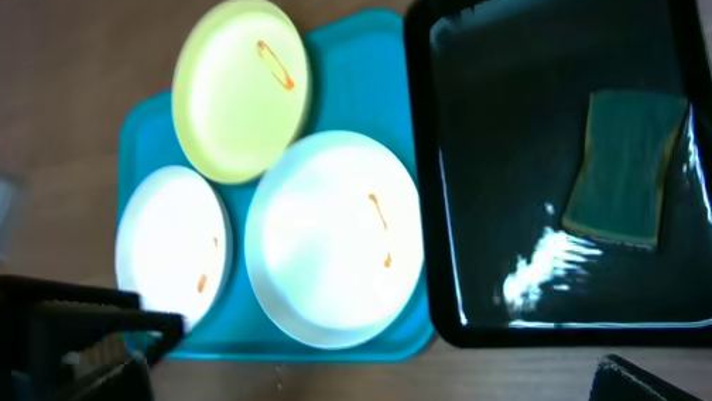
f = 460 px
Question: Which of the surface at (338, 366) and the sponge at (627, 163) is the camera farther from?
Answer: That's the surface at (338, 366).

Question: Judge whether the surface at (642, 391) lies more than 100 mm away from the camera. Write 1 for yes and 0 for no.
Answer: 0

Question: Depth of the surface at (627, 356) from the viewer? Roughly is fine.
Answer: The surface at (627, 356) sits about 284 mm away.

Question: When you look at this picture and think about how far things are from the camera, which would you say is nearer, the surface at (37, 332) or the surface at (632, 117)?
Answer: The nearer one is the surface at (37, 332).

